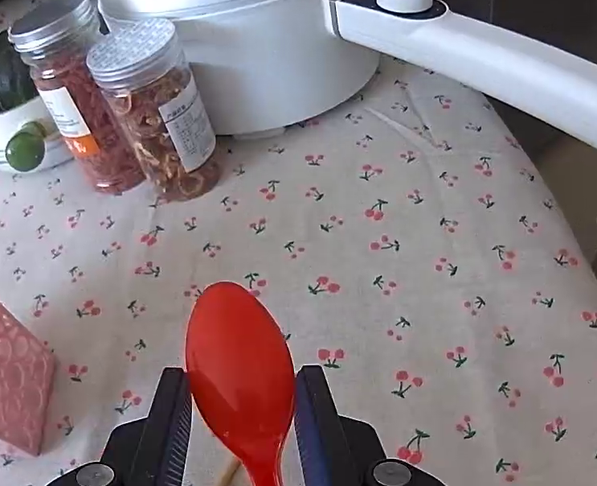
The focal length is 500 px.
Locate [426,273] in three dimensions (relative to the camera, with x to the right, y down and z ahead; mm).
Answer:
(74, 17, 279)

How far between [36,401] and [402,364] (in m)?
0.205

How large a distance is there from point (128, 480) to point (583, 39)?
2.547ft

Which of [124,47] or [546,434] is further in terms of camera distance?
[124,47]

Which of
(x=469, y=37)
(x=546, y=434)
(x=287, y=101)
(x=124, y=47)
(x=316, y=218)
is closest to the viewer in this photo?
(x=546, y=434)

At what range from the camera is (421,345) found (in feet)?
0.826

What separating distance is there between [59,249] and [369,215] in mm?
220

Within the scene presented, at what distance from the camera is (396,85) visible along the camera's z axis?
1.290 feet

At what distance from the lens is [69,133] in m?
0.315

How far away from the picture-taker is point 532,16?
19.40 inches

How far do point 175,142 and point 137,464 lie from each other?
251mm

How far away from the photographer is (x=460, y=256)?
283 mm

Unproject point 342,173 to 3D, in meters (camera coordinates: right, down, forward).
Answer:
(0.031, -0.048, 0.340)

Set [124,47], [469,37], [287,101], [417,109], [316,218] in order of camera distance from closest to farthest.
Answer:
1. [469,37]
2. [124,47]
3. [316,218]
4. [287,101]
5. [417,109]

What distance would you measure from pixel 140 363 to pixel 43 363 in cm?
6.0

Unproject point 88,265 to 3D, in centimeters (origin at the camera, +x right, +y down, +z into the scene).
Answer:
(-14.3, 1.5, 31.7)

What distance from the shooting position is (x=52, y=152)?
1.210ft

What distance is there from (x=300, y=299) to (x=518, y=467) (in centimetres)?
15.0

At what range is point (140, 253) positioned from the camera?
0.318 metres

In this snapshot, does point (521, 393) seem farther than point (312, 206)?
No

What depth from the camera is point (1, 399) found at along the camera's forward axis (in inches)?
8.30

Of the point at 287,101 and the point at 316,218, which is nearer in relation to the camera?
the point at 316,218

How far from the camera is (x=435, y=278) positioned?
276 millimetres
